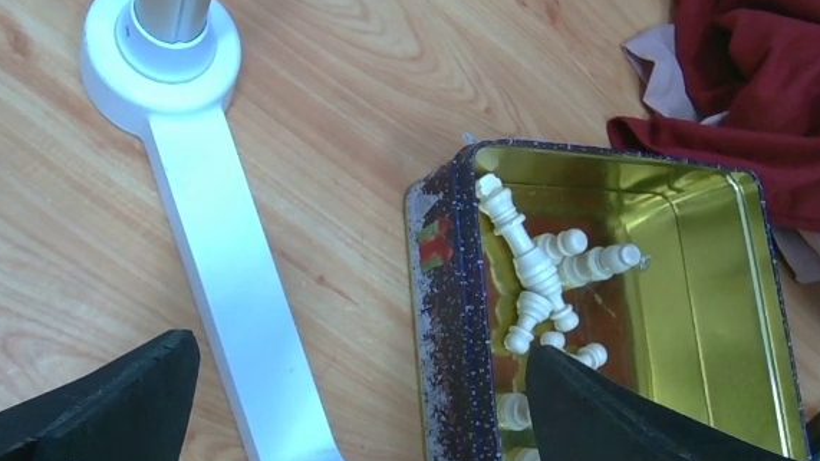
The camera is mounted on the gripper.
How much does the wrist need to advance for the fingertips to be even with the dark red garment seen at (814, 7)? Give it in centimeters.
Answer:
Still 23.3 cm.
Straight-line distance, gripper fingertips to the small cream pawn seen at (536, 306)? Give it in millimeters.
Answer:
The small cream pawn seen at (536, 306) is 153 mm away.
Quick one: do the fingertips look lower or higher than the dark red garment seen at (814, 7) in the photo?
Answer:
In the photo, the fingertips appear lower than the dark red garment seen at (814, 7).
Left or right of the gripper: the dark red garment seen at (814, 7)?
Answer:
It's right for the dark red garment seen at (814, 7).
